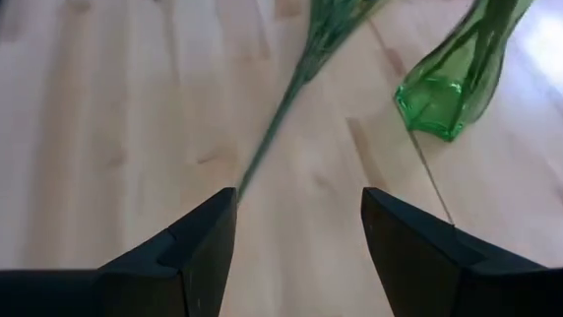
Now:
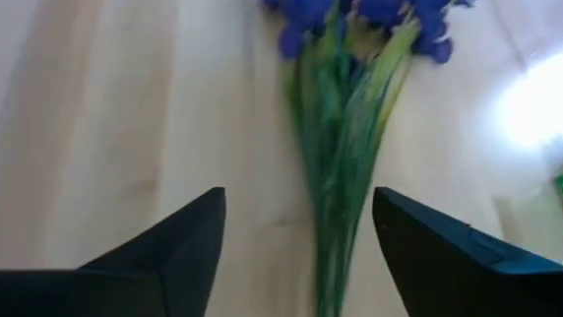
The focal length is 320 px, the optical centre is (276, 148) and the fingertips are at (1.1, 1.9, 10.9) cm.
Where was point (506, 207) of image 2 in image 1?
[356, 124]
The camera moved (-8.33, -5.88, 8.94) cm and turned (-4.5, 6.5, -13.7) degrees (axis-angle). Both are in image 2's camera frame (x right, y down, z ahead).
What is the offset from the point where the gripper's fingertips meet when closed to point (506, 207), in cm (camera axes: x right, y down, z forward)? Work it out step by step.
Same point in image 1: (356, 124)
Lens distortion: small
Without the rotation = (356, 124) rotated by (4.5, -6.5, 13.7) degrees = (325, 115)
Parallax in x = 325 - 506 = -181 px
Pixels from centre = 325 - 276 = 49 px
Depth = (focal length × move right - pixels from centre × move ahead) / parallax = (320 × (-8.33) - 49 × 8.94) / (-181) = (-2665.6 - 438.06) / (-181) = -3103.66 / (-181) = 17.1 cm
Right of the camera = (x - centre x) × depth / focal length = (506 - 276) × 17.1 / 320 = 12.3 cm
Down from the camera = (y - centre y) × depth / focal length = (207 - 148) × 17.1 / 320 = 3.2 cm
From the fingertips = (right, down, depth) - fingertips = (12.3, 3.2, 17.1) - (1.1, 1.9, 10.9) = (11.2, 1.3, 6.2) cm
Is that point where the fingertips would close? no
